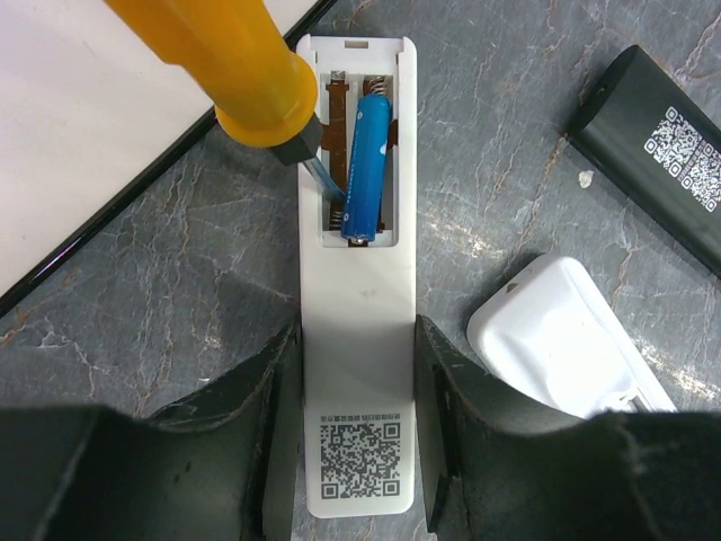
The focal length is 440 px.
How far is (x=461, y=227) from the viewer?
160 mm

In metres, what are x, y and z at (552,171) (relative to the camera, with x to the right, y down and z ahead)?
(0.070, -0.037, 0.165)

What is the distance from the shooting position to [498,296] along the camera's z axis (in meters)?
0.16

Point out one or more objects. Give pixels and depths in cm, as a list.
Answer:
- orange-handled screwdriver (231, 62): 6.1 cm

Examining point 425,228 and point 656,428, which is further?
point 425,228

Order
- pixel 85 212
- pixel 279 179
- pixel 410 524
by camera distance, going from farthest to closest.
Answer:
pixel 410 524, pixel 279 179, pixel 85 212

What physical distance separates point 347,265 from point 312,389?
39mm

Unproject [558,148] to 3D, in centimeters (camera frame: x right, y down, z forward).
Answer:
(7.1, -4.6, 16.5)

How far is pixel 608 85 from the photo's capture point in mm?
154

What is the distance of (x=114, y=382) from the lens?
14.2 centimetres

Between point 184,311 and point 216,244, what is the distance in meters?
0.03

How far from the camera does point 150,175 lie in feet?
0.42

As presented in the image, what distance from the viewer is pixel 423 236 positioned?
0.16m

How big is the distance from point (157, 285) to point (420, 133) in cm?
10.2

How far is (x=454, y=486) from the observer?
7.6 cm

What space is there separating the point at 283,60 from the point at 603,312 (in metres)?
0.14

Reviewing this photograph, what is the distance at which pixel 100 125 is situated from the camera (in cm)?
12.4

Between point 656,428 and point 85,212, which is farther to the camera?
point 85,212
